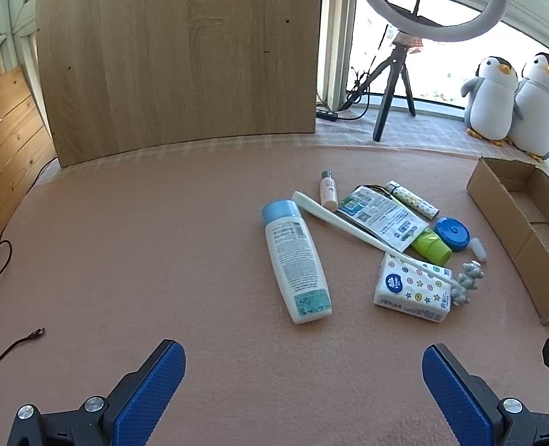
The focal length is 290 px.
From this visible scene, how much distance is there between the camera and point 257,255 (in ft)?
1.12

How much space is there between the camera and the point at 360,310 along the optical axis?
0.28 meters

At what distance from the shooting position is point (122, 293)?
312 mm

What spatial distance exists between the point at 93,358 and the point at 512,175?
712mm

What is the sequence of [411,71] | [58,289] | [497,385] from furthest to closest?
[411,71] → [58,289] → [497,385]

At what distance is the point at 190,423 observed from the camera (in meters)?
0.21

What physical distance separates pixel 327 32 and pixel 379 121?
23.2 centimetres

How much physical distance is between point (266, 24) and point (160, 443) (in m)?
0.60

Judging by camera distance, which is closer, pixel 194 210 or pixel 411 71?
pixel 194 210

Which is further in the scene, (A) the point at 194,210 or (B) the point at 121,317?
(A) the point at 194,210

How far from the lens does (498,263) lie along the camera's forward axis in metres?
0.31

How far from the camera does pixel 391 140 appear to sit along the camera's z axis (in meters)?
0.53

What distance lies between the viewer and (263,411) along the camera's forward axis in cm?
21.7

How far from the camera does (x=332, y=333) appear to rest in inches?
10.51

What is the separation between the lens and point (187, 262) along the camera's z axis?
0.34 metres

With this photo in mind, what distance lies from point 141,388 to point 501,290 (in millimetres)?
398

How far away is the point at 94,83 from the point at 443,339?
0.72 metres

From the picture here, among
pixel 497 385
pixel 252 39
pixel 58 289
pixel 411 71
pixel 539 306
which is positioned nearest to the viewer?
pixel 497 385

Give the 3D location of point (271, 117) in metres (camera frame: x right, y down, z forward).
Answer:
(-0.010, -0.204, 0.530)

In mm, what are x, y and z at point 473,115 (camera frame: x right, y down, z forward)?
(486, -291, 563)

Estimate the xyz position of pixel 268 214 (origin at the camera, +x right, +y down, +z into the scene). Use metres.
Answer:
(-0.008, -0.010, 0.351)

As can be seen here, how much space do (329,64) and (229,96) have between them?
0.24 meters

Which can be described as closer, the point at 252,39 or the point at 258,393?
the point at 258,393
